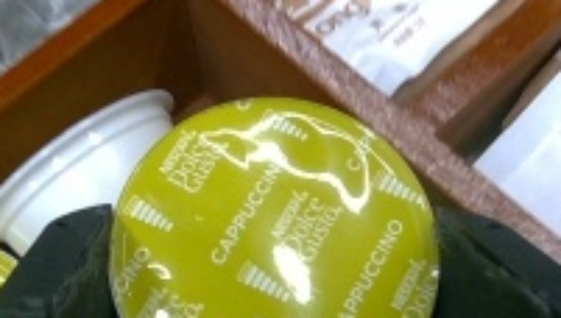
- the point at (556, 46) depth value: 13.5cm
- the capsule seen at (269, 255) vs the point at (534, 140) nearer camera: the capsule seen at (269, 255)
- Distance (the point at (556, 46), the capsule seen at (269, 255)): 8.7cm
- the point at (51, 196) camera distance: 11.4cm
